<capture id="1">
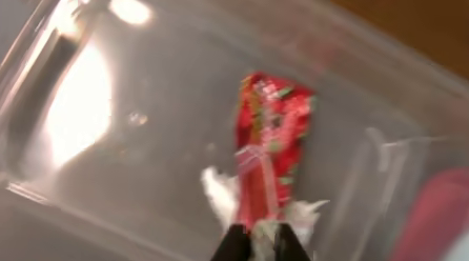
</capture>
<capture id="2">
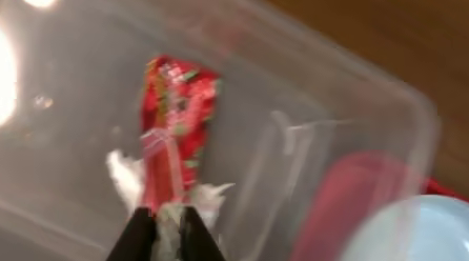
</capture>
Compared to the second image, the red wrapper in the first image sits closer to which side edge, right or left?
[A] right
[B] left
A

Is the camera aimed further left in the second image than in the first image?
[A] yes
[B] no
B

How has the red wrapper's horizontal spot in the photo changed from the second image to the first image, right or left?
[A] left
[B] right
B

